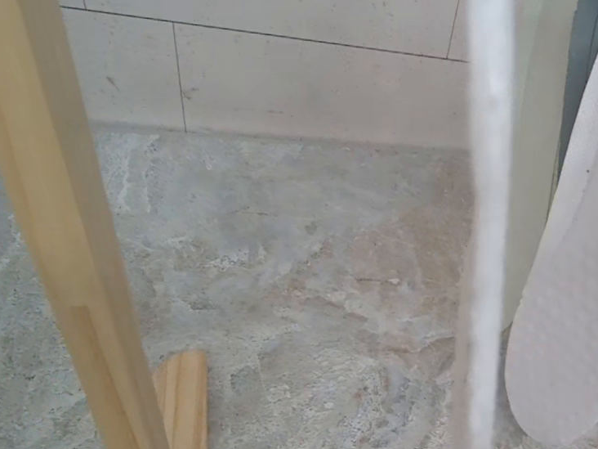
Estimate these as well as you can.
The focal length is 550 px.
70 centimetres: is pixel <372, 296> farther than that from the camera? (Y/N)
N
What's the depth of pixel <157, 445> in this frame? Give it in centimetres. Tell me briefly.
The range from the camera to pixel <157, 445> is 21.3 centimetres.
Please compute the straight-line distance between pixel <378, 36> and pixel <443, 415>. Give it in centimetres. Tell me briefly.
The Euclidean distance from pixel <378, 36> to pixel <443, 415> measures 33.2 centimetres.
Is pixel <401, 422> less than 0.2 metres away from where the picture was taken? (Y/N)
N
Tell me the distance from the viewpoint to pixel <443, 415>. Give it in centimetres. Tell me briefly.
Along the camera's viewing axis, pixel <443, 415> is 32.6 centimetres out.
